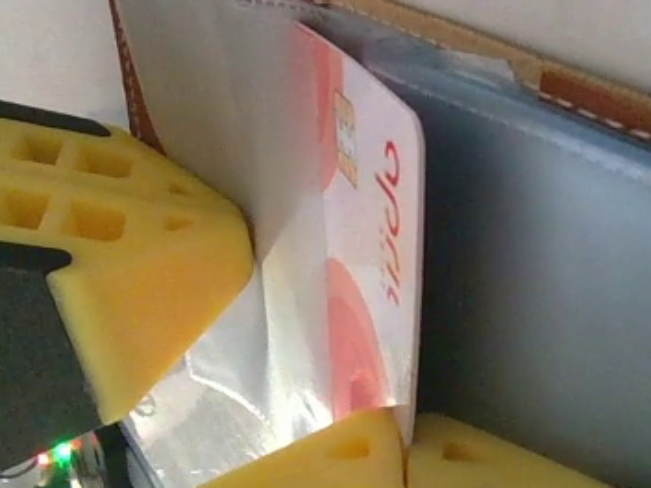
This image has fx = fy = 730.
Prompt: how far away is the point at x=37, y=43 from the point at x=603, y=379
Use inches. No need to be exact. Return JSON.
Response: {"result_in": 10}

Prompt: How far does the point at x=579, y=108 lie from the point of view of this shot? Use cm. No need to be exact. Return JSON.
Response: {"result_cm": 7}

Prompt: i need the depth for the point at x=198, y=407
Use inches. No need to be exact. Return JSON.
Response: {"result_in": 9}

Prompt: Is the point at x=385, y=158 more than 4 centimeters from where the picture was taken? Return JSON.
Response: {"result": true}

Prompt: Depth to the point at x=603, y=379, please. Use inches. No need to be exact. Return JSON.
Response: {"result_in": 3}

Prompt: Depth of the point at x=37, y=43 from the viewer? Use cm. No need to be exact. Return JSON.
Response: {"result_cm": 26}

